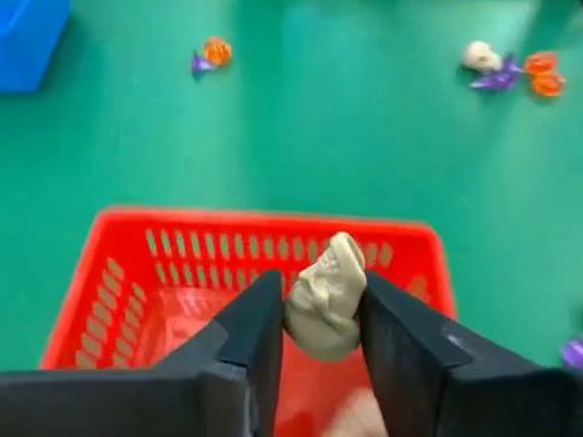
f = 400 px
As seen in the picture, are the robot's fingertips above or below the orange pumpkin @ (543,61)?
In the picture, the robot's fingertips are below the orange pumpkin @ (543,61).

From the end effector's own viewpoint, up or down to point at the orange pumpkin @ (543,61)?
In the camera picture, the vertical way to aim at the orange pumpkin @ (543,61) is up.

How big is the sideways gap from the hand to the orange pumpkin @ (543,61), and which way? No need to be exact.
To be in line with the orange pumpkin @ (543,61), the fingertips should slide 0.22 m right.

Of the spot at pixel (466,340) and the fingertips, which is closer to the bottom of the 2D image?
The spot at pixel (466,340) is nearer the bottom of the 2D image than the fingertips.

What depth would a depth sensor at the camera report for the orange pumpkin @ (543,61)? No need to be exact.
Along the camera's viewing axis, the orange pumpkin @ (543,61) is 0.35 m out.

